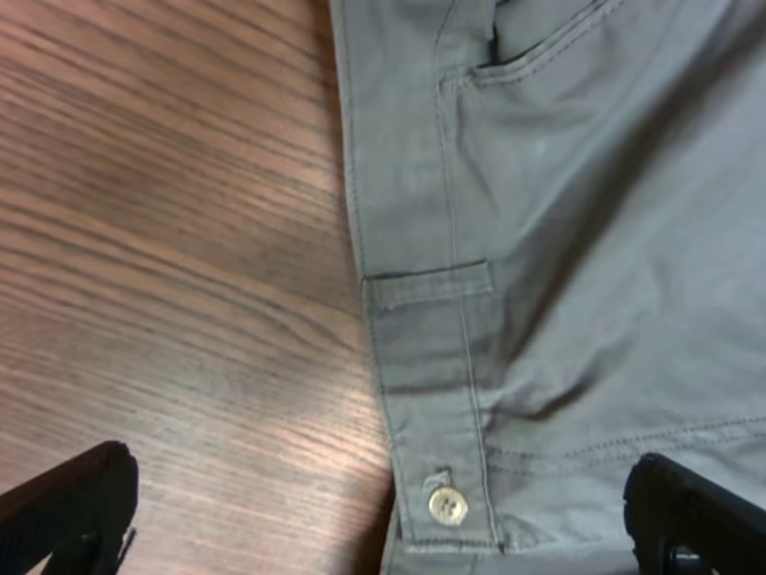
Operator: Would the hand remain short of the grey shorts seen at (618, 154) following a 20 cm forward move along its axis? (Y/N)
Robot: N
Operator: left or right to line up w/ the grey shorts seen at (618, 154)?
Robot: Right
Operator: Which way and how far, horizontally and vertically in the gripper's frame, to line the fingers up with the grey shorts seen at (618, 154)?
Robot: Right: 8.9 cm, then up: 3.2 cm
